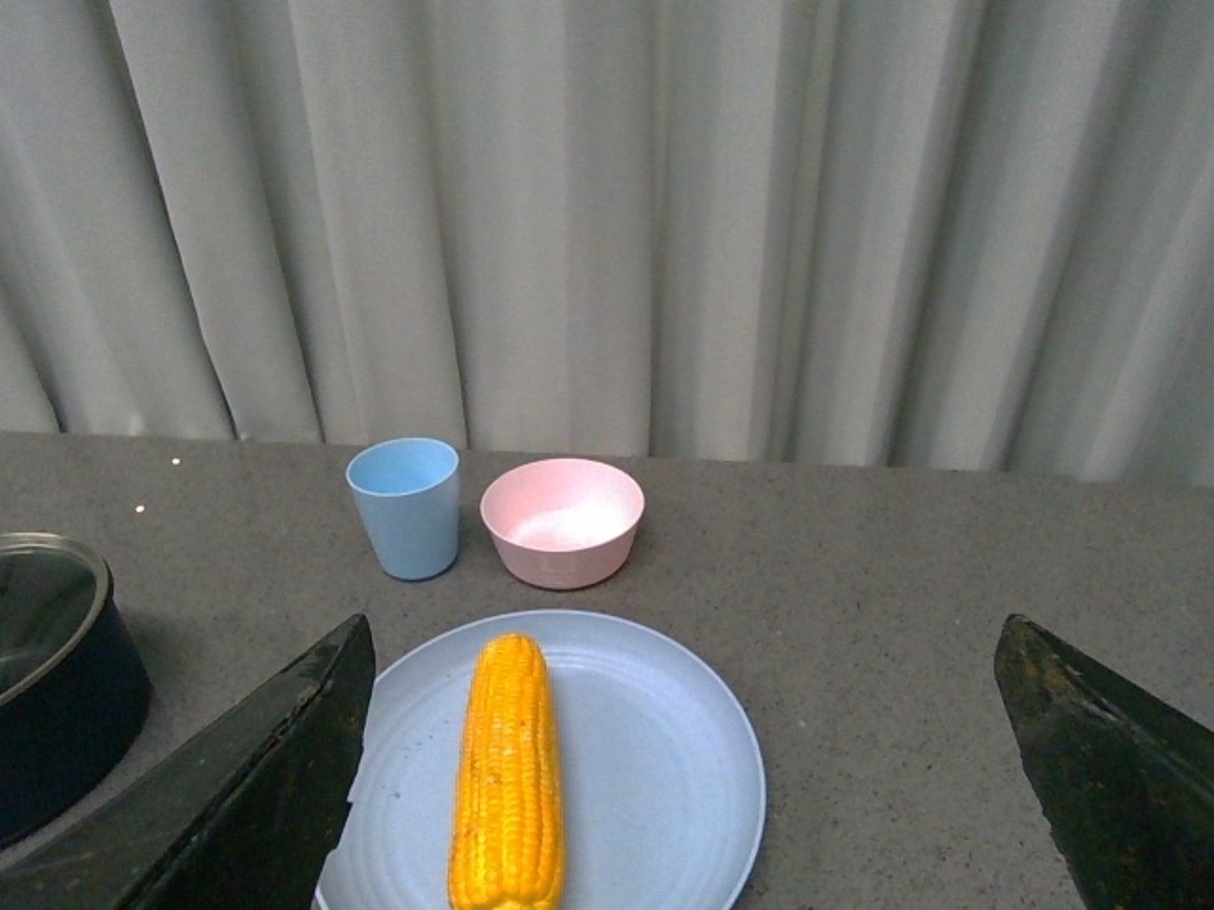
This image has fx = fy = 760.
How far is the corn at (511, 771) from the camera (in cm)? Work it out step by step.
Physical size ≈ 4.8 cm
Opposite edges: (459, 771), (560, 771)
Size in pixels = 560 - 459 = 101 px
Depth = focal length · physical size / size in pixels = 760 · 4.8 / 101 = 36.1 cm
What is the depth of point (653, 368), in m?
0.683
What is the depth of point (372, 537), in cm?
53.0
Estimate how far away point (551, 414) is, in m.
0.686
